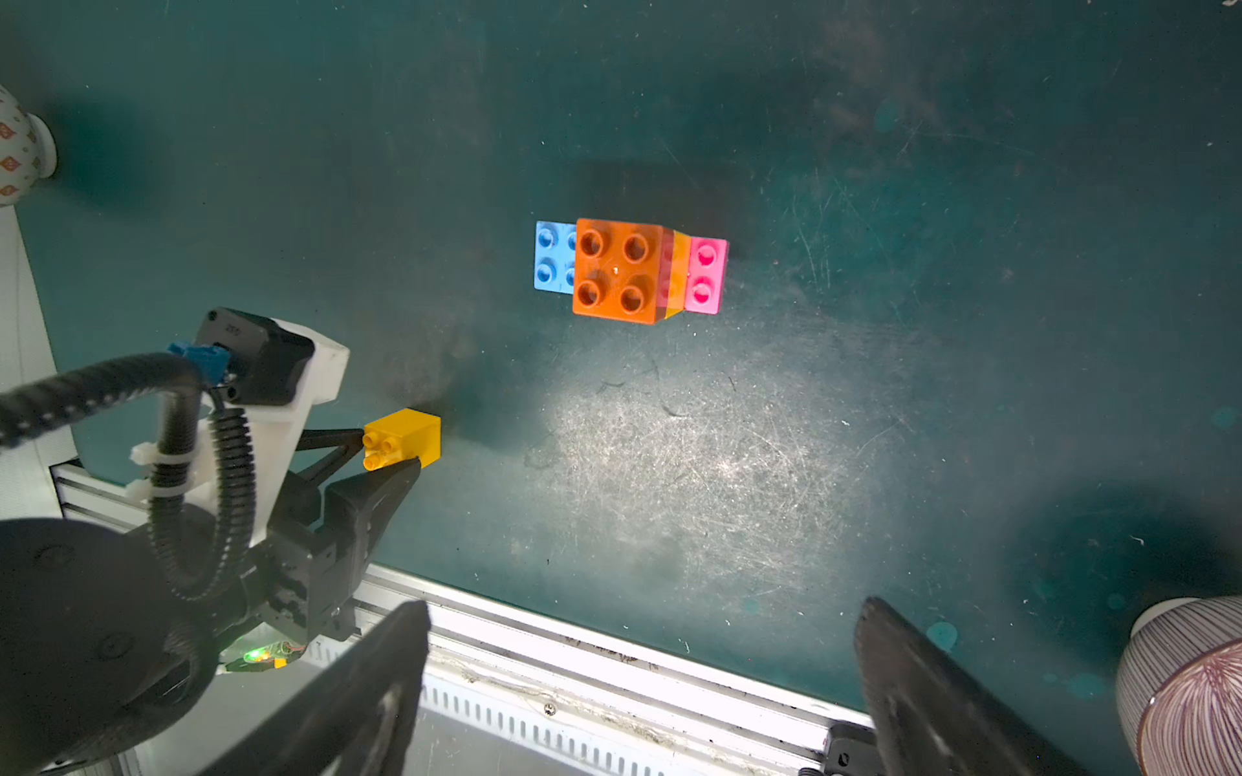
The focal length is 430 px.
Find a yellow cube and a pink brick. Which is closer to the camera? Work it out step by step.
Yellow cube: at (403, 438), depth ≈ 29.4 cm
Pink brick: at (709, 251), depth ≈ 20.0 cm
Comparison: 20.0 < 29.4
Closer: pink brick
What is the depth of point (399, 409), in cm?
34.6
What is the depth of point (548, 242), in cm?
22.0
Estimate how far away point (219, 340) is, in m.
0.179
